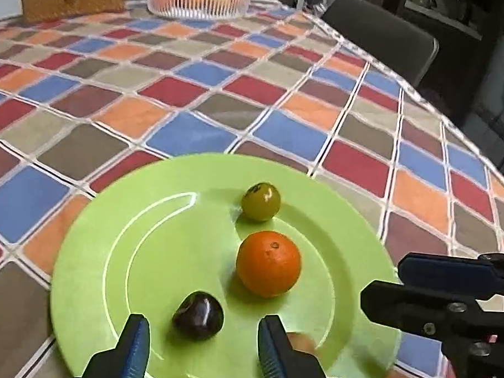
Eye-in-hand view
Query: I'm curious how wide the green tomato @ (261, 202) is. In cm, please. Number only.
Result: 2.9
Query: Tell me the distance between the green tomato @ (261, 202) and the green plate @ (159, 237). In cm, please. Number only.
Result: 7.4
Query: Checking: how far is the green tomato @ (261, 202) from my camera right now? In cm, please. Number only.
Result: 23.3
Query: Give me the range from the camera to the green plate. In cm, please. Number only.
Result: 23.1
